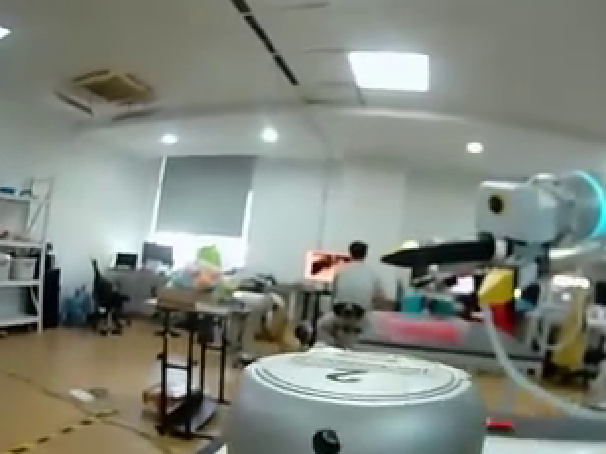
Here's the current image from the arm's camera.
1. Determine whether pixel column 231, row 46 is positioned farther from the camera than pixel column 439, row 262. (yes/no)
Yes
2. Tell me the distance from the camera to pixel column 158, row 89.
The camera sees pixel column 158, row 89 at a depth of 3.96 meters.
3. is the camera less than 2 meters away from pixel column 20, row 268
(yes/no)
No
4. Pixel column 46, row 207 — depth?
Relative to the camera, pixel column 46, row 207 sits at a depth of 4.28 meters.
5. What's the z-distance of pixel column 479, row 136 from the camera?
The scene depth at pixel column 479, row 136 is 3.99 meters.
6. How far off is pixel column 479, row 136 from pixel column 327, row 118?
The direct distance between pixel column 327, row 118 and pixel column 479, row 136 works out to 1.57 meters.
7. What is the distance between the camera and pixel column 327, row 118?
The range from the camera to pixel column 327, row 118 is 4.19 meters.
